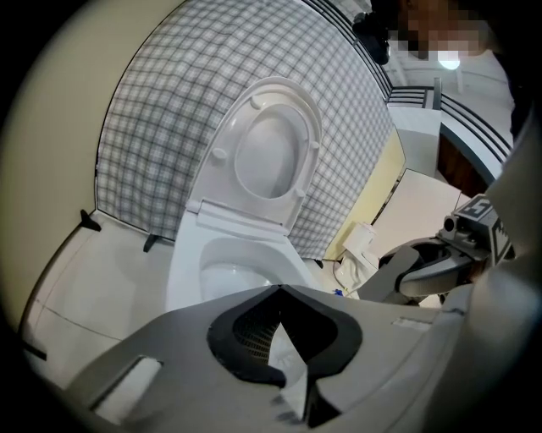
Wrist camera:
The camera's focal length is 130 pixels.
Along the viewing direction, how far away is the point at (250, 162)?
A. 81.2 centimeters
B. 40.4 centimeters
B. 40.4 centimeters
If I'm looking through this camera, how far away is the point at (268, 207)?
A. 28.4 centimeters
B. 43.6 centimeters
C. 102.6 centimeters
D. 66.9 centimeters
B. 43.6 centimeters
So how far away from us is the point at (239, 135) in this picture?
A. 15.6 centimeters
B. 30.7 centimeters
B. 30.7 centimeters
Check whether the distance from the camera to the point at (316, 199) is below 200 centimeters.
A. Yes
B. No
A. Yes
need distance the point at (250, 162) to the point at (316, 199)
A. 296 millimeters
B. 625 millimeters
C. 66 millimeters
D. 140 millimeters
B. 625 millimeters
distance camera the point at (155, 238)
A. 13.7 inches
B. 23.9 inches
B. 23.9 inches
